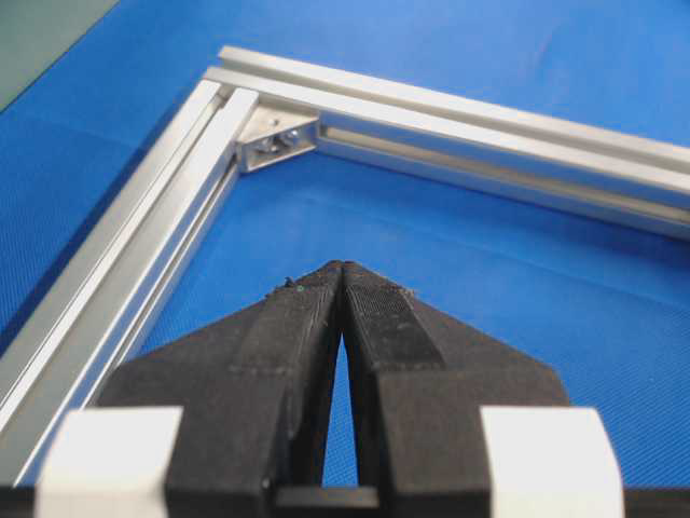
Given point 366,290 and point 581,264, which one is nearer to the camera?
point 366,290

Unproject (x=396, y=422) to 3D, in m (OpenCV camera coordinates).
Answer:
(0.006, 0.017, 0.068)

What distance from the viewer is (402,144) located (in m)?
0.326

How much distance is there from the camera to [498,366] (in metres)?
0.077

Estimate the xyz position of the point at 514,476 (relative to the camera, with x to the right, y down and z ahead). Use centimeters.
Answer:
(1.6, 2.0, 6.2)

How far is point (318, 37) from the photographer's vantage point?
0.405 m

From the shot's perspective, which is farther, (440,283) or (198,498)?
(440,283)

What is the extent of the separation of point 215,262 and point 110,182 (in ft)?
0.236

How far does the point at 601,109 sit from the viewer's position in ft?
1.214

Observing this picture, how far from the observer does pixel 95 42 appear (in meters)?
0.394

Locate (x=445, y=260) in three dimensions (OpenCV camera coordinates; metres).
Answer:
(0.049, 0.003, 0.298)

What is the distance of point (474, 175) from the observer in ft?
1.041

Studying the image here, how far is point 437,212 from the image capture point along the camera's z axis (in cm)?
31.7

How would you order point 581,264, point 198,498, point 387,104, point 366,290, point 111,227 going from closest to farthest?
point 198,498
point 366,290
point 111,227
point 581,264
point 387,104

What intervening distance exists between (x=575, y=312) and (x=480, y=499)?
0.238 meters

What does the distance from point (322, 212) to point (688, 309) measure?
0.162 m

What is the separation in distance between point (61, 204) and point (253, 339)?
25.2 cm

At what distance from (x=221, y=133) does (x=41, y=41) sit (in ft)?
0.519

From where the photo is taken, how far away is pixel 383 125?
1.039 feet

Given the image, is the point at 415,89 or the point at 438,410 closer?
the point at 438,410

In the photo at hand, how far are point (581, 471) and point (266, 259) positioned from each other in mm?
239

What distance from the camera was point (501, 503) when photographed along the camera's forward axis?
0.061m

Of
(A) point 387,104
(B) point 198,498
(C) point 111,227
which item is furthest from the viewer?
(A) point 387,104
